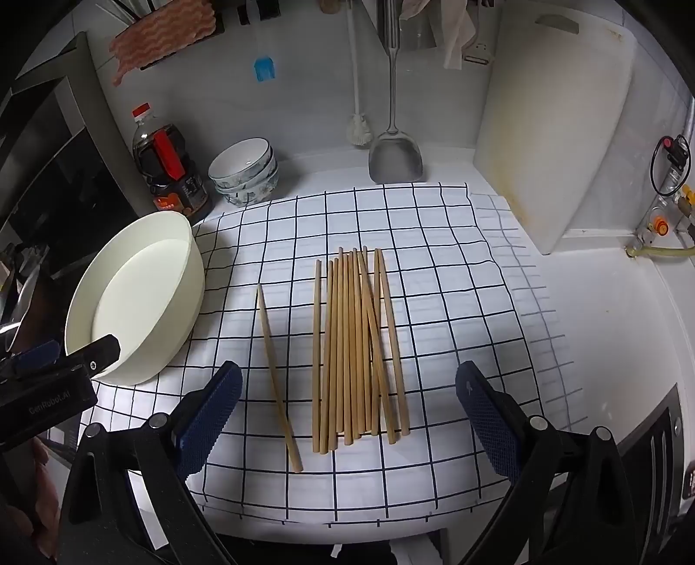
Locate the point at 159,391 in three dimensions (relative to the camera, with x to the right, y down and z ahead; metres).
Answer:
(-0.249, 0.124, 0.270)

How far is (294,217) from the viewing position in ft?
1.32

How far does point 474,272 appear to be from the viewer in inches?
13.17

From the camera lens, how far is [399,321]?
0.31 m

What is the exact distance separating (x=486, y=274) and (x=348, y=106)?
1.212 ft

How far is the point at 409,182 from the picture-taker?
0.42 meters

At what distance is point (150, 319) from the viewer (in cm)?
30.5

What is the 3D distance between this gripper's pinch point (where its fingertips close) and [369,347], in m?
0.16

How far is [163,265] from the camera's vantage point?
35.9 centimetres

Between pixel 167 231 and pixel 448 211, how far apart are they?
0.48 m

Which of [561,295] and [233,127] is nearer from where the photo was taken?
[561,295]

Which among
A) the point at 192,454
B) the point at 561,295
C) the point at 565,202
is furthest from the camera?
the point at 561,295

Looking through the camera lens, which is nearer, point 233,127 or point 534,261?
point 534,261

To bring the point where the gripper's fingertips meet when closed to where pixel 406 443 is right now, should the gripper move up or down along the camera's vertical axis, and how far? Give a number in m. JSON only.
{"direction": "down", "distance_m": 0.108}

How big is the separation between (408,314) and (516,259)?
20.2cm

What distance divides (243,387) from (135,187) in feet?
1.62

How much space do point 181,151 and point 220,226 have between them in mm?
166

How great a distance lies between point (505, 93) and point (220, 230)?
0.56m

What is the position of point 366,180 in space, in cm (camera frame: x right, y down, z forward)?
(3.2, -21.8, 47.1)

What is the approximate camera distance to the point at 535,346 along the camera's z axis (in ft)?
0.89

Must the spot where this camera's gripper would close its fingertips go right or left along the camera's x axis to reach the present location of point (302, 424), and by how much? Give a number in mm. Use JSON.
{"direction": "left", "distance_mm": 49}

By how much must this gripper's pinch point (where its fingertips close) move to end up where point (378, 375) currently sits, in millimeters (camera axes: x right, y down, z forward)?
(30, 46, 144)

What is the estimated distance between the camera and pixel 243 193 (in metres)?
0.39

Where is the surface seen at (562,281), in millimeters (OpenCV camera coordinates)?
(333, -24, 320)

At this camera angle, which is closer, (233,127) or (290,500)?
(290,500)

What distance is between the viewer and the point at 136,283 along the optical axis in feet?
1.14

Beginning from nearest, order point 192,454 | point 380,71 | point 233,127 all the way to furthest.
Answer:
point 192,454 < point 380,71 < point 233,127
